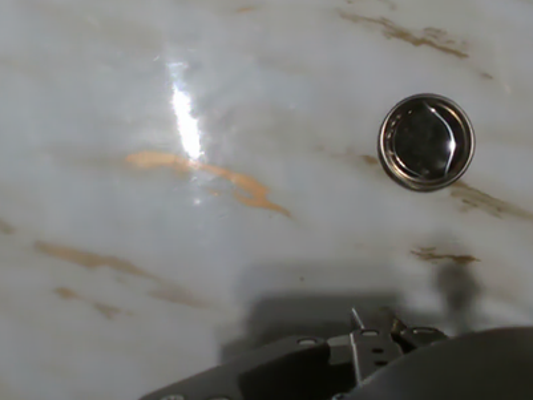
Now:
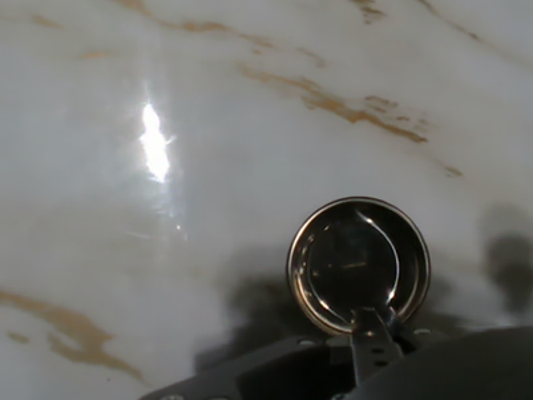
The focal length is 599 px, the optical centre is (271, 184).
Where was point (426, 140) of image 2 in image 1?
[467, 55]
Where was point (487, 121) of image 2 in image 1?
[507, 41]
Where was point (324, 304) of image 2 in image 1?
[404, 167]
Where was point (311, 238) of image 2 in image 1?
[394, 123]
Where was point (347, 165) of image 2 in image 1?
[414, 75]
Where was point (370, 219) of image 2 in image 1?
[433, 109]
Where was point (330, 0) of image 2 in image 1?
out of view
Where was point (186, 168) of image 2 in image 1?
[308, 81]
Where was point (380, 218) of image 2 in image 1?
[440, 110]
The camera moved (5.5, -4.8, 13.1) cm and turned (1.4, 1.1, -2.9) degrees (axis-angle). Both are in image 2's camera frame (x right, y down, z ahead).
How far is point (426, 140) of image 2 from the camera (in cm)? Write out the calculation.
In image 1: (467, 55)
Lens distortion: small
Corrected for the turn = (467, 55) rotated by (-1.4, -1.1, 2.9) degrees = (459, 81)
Parallax in y = 81 − 140 = -59 px
Pixels from centre = 81 − 184 = -103 px
Depth = (focal length × move down − pixels from centre × move ahead) ÷ parallax = (599 × (-4.8) − (-103) × 13.1) ÷ (-59) = (-2875.2 − (-1349.3)) ÷ (-59) = -1525.9 ÷ (-59) = 25.9 cm
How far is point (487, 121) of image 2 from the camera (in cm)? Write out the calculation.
In image 1: (507, 41)
Lens distortion: small
Corrected for the turn = (507, 41) rotated by (-1.4, -1.1, 2.9) degrees = (499, 69)
Parallax in y = 69 − 121 = -52 px
Pixels from centre = 69 − 184 = -115 px
Depth = (focal length × move down − pixels from centre × move ahead) ÷ parallax = (599 × (-4.8) − (-115) × 13.1) ÷ (-52) = (-2875.2 − (-1506.5)) ÷ (-52) = -1368.7 ÷ (-52) = 26.3 cm
